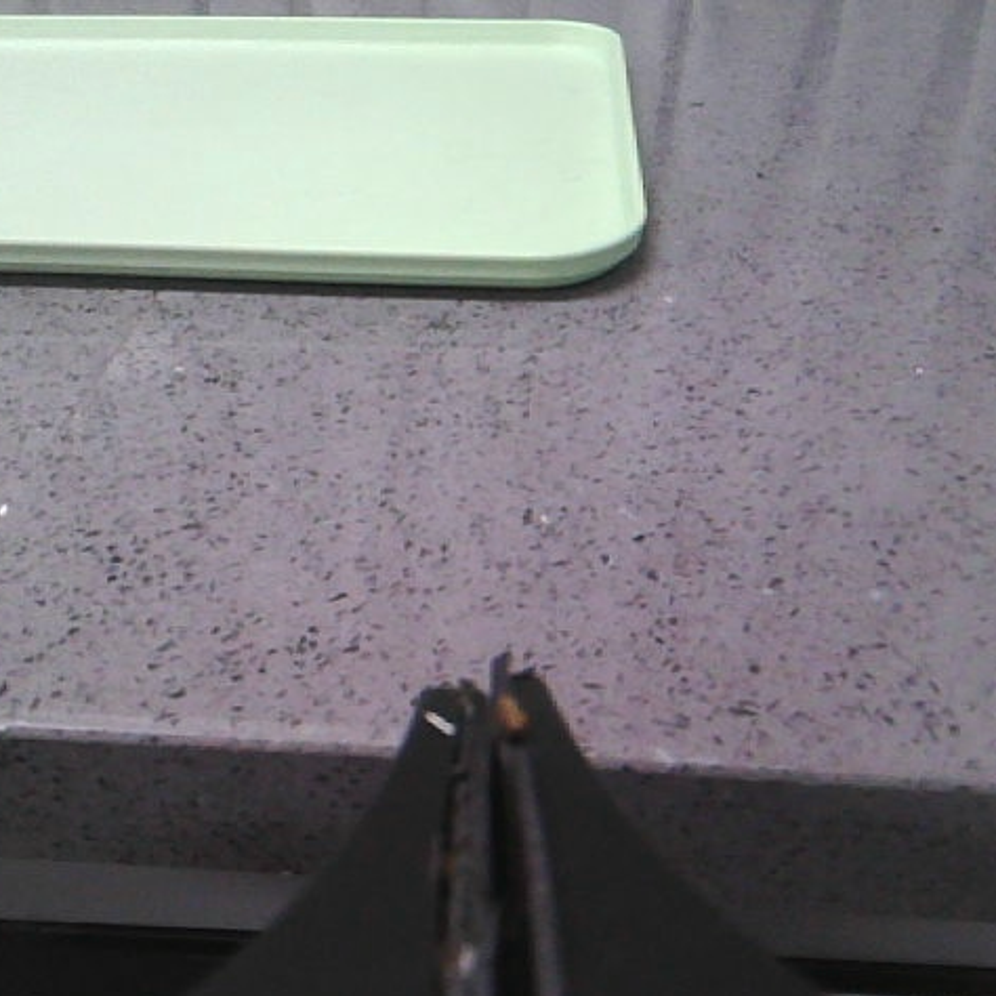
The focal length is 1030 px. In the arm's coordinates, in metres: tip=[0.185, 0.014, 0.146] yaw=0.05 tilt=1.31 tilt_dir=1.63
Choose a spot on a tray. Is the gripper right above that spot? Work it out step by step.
Tray: at (270, 148)
Where the gripper would land: (505, 966)
Offset right in the image ≈ -0.077 m
Offset up in the image ≈ 0.309 m
Image right, in the arm's axes = (cos(yaw), sin(yaw)) = (cos(0.05), sin(0.05)) = (0.999, 0.050)
Image up, in the arm's axes = (-sin(yaw), cos(yaw)) = (-0.050, 0.999)
Move = offset right * image right + offset up * image up = -0.077 * (0.999, 0.050) + 0.309 * (-0.050, 0.999) = (-0.092, 0.305) m
New position = tip + move = (0.185, 0.014) + (-0.092, 0.305) = (0.093, 0.319) m
Distance to move = sqrt((-0.092)^2 + 0.305^2) = 0.319 m
Lined up (within 0.02 m)? 0.319 >= 0.02, so no
